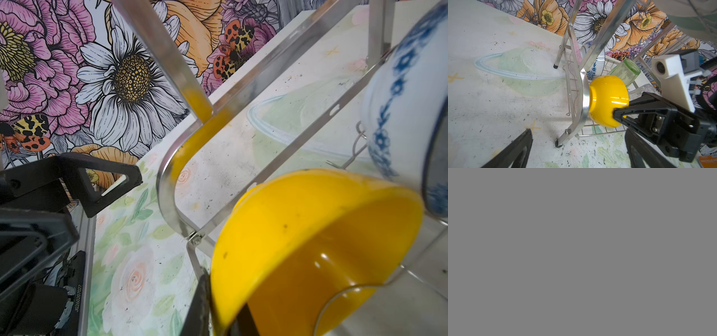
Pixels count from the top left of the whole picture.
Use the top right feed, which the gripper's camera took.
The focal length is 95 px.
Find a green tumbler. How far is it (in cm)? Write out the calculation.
Position in the image: (625, 72)
Edges: (617, 65), (633, 81)
Size in pixels = sqrt((633 - 617)**2 + (81 - 65)**2) = 23 px
True size ~ 6.8 cm
Distance from the camera = focal length * true size / size in pixels = 95 * 6.8 / 23 = 28.1 cm
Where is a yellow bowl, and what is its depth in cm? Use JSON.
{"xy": [606, 98], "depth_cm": 17.3}
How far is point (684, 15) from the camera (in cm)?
13.4
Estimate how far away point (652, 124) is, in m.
0.158
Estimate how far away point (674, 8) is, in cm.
13.3
